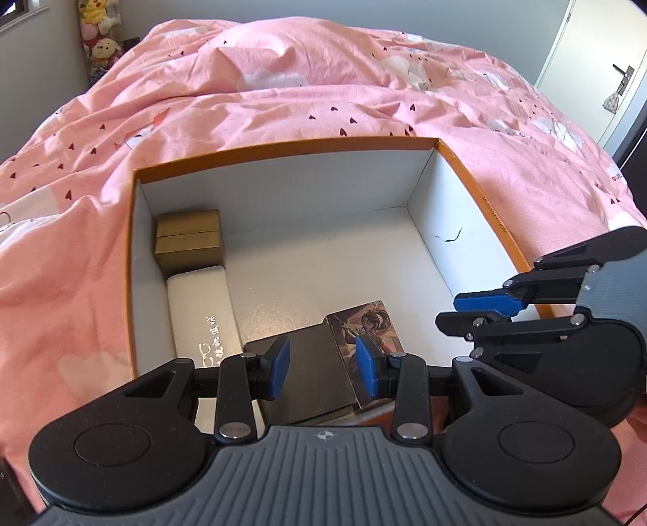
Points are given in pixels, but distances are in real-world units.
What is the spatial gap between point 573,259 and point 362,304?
8.16 inches

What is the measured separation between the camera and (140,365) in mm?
138

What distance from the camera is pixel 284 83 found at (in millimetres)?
508

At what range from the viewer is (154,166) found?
0.21 m

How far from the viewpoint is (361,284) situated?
315 millimetres

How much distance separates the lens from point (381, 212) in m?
0.37

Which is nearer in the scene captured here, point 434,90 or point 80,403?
point 80,403

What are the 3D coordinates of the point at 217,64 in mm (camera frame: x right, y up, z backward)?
(-206, 398, -458)

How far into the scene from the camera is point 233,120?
38.7cm

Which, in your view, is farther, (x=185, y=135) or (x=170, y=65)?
(x=170, y=65)

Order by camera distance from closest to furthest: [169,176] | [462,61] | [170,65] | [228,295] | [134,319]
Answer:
[134,319] → [169,176] → [228,295] → [170,65] → [462,61]

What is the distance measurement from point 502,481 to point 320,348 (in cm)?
20.8

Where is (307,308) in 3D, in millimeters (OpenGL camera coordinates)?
(-17, -37, -291)

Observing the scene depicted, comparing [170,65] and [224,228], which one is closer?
[224,228]

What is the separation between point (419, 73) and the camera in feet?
2.02

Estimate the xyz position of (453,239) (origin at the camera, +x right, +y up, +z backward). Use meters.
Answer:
(0.140, 0.034, -0.305)

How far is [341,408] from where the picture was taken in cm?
21.9

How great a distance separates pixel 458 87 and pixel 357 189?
27.13 inches

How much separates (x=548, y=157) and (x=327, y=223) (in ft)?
1.34

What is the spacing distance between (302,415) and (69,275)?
0.856 feet

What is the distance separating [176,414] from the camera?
6.2 centimetres

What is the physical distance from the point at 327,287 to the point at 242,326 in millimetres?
94

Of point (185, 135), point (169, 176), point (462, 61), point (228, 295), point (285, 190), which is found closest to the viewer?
point (169, 176)
